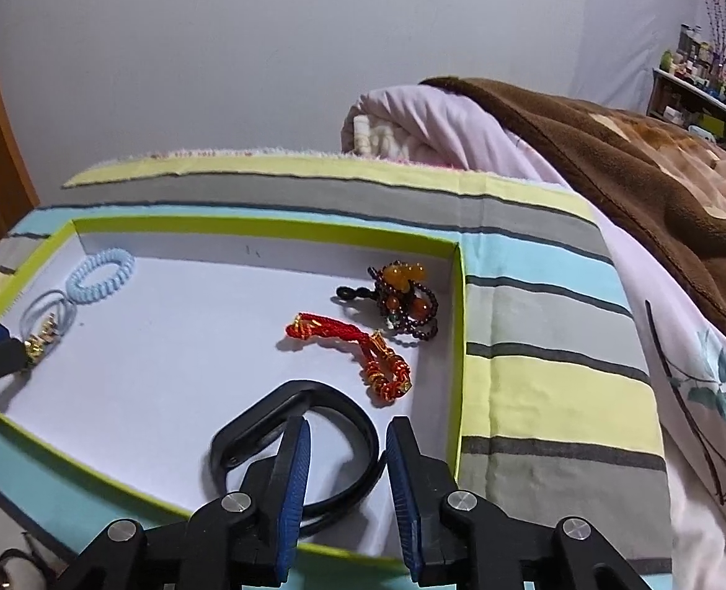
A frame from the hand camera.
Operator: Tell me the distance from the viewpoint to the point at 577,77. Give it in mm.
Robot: Maybe 1326 millimeters.
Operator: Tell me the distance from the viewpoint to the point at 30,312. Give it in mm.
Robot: Maybe 193 millimeters.
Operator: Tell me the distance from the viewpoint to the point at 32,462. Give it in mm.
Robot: Maybe 124 millimeters.
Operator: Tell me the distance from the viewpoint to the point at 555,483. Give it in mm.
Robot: Maybe 127 millimeters.
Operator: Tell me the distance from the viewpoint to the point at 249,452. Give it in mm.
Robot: Maybe 133 millimeters.
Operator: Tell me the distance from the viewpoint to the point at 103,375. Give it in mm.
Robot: Maybe 164 millimeters.
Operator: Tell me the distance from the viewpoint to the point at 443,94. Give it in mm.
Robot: It's about 529 millimeters away.
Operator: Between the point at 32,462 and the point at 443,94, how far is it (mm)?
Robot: Somewhere around 638 millimeters.
